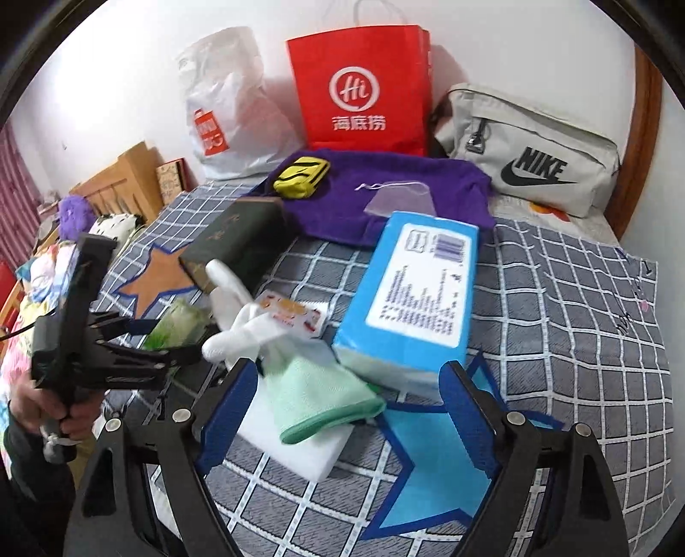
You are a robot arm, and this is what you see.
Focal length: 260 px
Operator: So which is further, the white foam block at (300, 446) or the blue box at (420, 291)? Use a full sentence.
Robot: Looking at the white foam block at (300, 446) and the blue box at (420, 291), the one further back is the blue box.
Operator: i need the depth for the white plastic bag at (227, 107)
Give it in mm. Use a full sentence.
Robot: From the lens, the white plastic bag at (227, 107) is about 344 mm away.
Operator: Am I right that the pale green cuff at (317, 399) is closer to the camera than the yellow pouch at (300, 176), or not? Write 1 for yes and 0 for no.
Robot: 1
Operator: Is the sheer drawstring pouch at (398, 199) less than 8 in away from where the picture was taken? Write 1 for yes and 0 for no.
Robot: 0
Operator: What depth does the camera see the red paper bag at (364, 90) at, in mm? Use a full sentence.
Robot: Looking through the camera, the red paper bag at (364, 90) is about 341 mm away.
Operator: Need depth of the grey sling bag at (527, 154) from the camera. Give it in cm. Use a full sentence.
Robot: The grey sling bag at (527, 154) appears at a camera distance of 30.0 cm.
